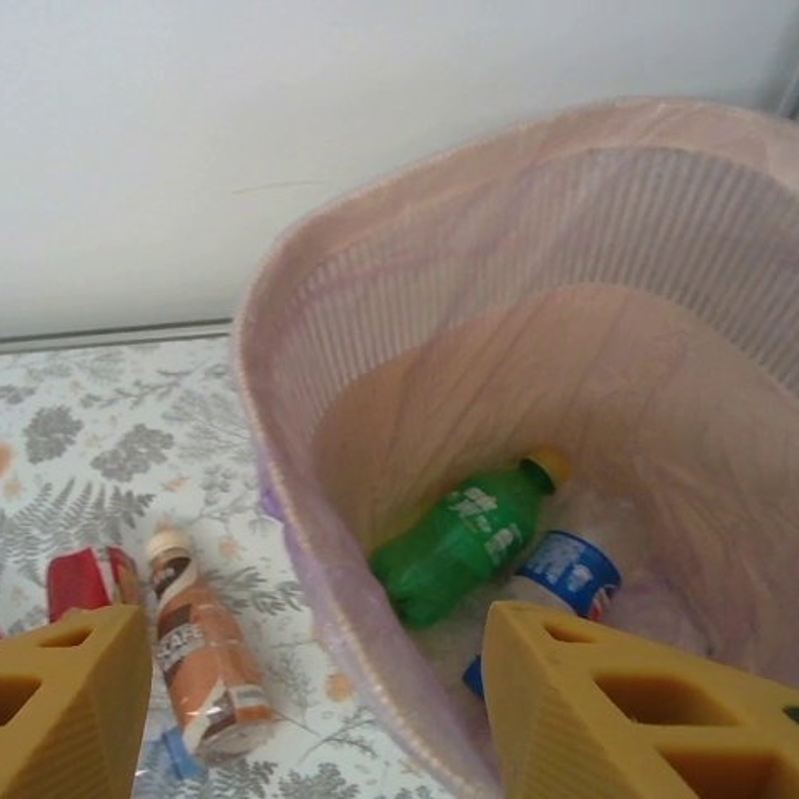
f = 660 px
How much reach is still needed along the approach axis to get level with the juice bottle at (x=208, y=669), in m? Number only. 0.222
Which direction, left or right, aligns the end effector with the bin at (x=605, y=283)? right
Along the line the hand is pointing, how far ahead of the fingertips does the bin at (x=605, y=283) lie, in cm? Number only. 27.2
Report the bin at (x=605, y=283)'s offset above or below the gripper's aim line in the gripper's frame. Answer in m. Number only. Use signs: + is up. -0.028
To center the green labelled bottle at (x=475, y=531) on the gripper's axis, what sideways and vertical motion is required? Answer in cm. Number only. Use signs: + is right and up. 10.5, -19.4
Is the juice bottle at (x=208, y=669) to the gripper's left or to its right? left
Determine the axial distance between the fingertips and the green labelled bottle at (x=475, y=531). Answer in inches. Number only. 10.8
